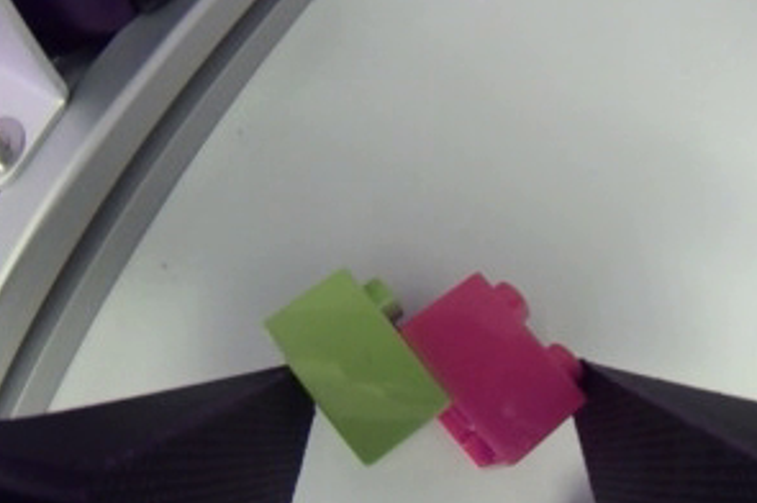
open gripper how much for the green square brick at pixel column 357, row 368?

~2.1 cm.

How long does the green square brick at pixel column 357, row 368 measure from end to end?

~3.4 cm.

